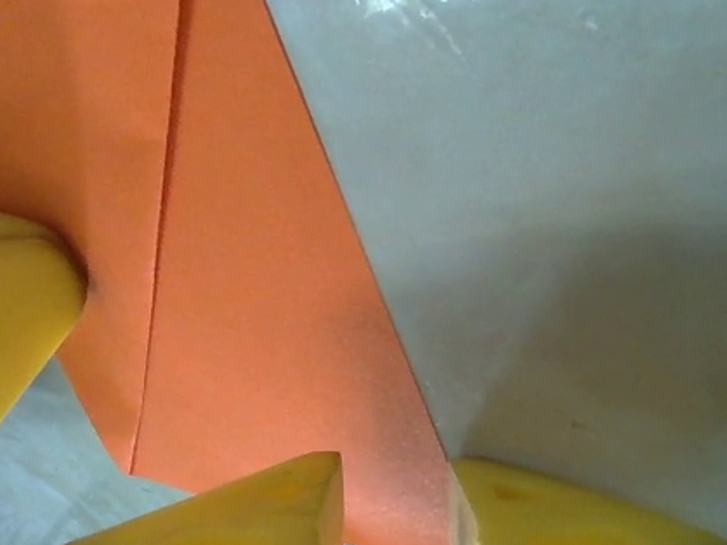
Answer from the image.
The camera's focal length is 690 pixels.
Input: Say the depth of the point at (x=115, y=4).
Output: 0.082 meters.
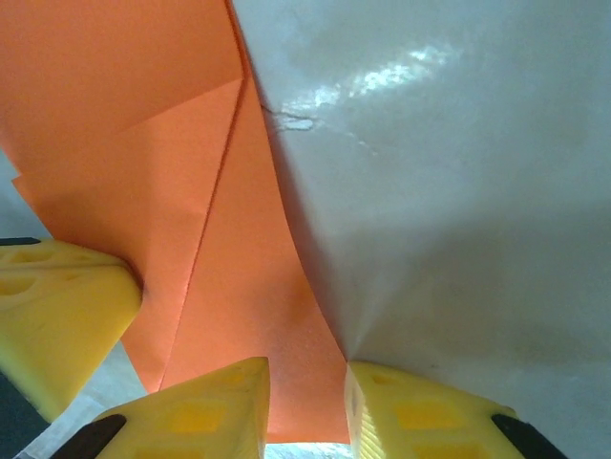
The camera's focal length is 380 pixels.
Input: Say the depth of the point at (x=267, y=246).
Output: 0.084 meters.
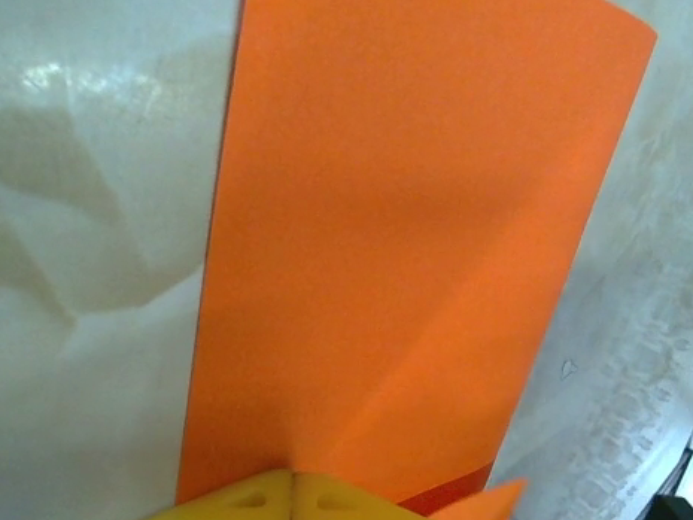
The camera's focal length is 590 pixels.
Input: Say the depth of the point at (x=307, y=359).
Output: 0.085 meters.
